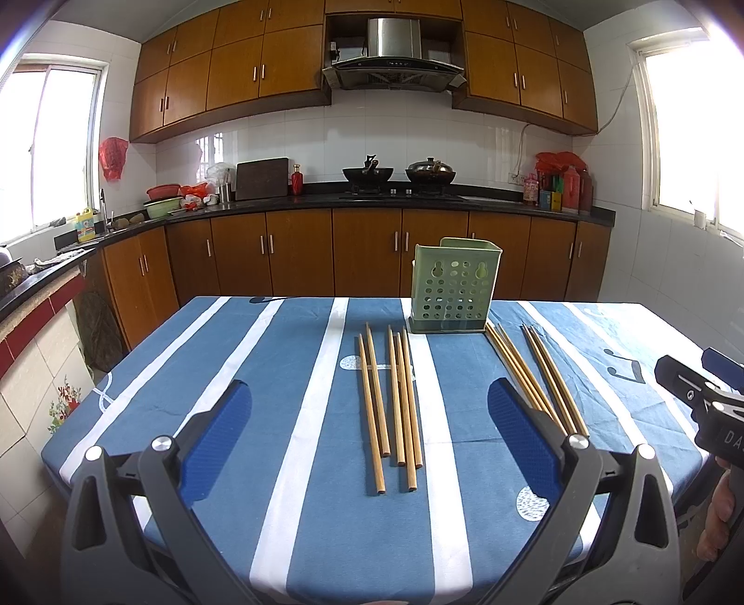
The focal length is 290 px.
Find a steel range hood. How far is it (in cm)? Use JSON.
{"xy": [393, 61], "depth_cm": 122.1}
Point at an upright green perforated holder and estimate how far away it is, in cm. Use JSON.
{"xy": [454, 293], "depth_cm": 42.9}
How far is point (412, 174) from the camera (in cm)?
163.7
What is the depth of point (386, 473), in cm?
22.4
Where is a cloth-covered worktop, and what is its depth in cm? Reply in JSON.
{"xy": [261, 373], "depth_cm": 35.4}
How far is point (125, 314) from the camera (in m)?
1.172
